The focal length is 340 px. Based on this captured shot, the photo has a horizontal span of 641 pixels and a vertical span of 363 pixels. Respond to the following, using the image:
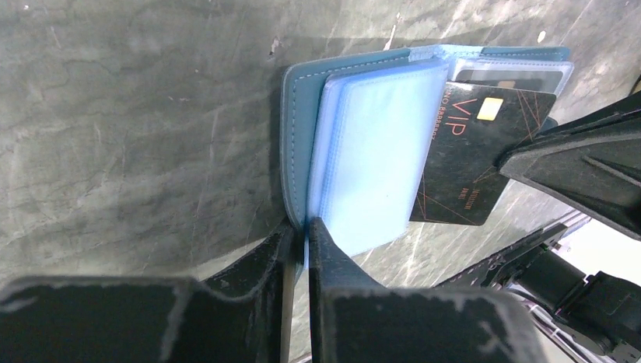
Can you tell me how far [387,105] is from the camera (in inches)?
4.87

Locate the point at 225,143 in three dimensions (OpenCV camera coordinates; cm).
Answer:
(-3.1, -1.3, 11.2)

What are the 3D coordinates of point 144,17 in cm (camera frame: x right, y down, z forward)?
(-4.3, -4.0, 8.0)

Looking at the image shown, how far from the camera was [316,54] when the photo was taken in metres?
0.113

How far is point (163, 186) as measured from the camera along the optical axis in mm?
107

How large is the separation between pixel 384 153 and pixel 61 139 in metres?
0.107

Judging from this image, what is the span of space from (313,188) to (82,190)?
0.242ft

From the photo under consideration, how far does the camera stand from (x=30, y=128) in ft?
0.260

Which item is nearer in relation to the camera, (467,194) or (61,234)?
(61,234)

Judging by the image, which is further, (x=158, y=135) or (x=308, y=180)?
(x=308, y=180)

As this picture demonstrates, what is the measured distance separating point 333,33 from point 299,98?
0.083 ft

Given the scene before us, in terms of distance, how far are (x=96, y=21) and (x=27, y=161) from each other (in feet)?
0.129

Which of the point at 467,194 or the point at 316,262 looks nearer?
the point at 316,262

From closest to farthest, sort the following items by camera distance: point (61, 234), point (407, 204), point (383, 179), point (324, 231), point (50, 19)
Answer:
point (50, 19) → point (61, 234) → point (324, 231) → point (383, 179) → point (407, 204)

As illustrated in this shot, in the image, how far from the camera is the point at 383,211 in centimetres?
16.0

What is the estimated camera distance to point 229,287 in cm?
7.3

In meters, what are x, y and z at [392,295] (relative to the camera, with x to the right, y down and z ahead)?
(0.007, 0.011, 0.034)

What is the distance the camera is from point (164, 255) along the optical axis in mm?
122

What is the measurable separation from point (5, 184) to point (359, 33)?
0.112 m

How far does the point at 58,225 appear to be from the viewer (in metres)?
0.095

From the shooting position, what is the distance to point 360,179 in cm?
13.8

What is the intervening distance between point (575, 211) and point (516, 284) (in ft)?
0.582

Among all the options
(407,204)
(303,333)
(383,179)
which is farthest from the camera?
(303,333)
